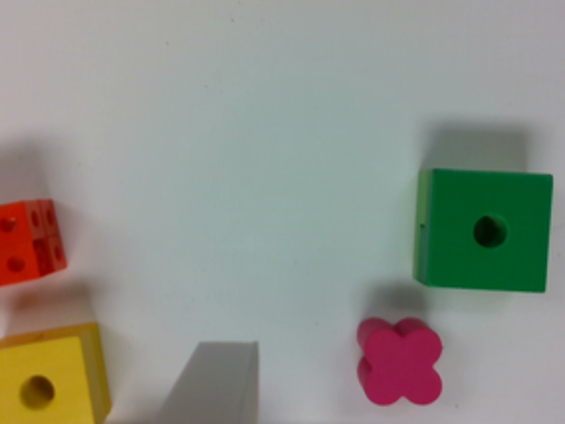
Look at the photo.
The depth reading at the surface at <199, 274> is 33.0 centimeters.
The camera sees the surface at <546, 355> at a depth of 33.8 centimeters.
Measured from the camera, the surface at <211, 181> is 32.7 centimeters away.
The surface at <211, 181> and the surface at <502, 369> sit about 19.0 centimeters from each other.
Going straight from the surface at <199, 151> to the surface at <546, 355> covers 22.1 centimeters.
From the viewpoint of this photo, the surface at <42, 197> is 32.6 centimeters away.
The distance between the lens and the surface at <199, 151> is 32.6 centimeters.
